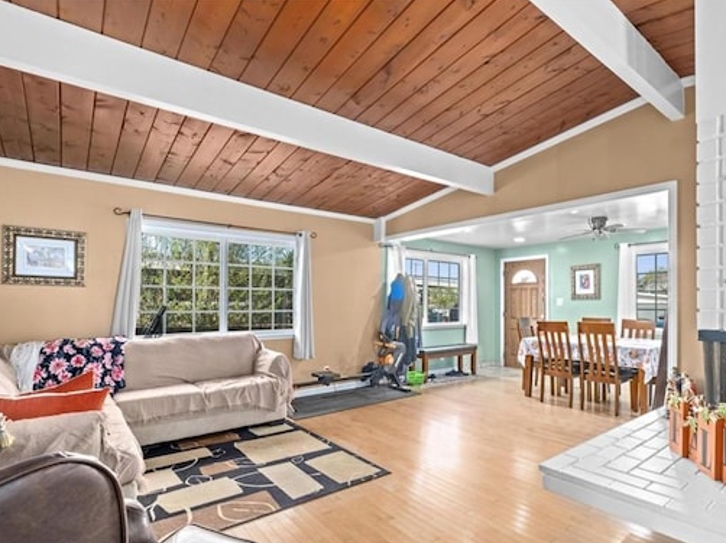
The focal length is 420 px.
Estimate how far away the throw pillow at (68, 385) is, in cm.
255.7
